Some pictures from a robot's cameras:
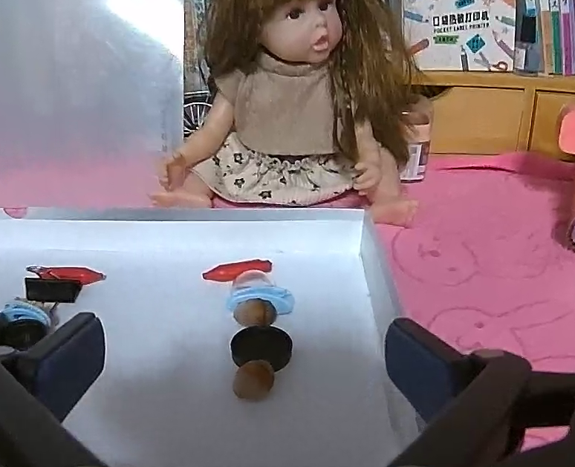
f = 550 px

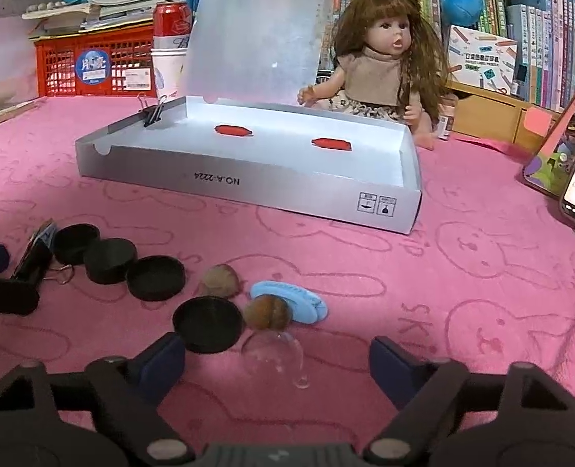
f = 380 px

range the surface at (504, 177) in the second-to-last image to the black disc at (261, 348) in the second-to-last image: 33.0 cm
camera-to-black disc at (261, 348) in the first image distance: 29.6 cm
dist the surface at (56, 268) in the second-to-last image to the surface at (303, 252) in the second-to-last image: 17.2 cm
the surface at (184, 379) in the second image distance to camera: 15.3 cm
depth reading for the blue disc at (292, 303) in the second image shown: 18.3 cm
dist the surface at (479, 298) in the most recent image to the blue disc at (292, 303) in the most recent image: 12.5 cm
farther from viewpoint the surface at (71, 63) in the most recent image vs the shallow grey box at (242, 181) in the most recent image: the surface at (71, 63) in the most recent image
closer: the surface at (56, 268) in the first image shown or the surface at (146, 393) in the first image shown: the surface at (146, 393) in the first image shown
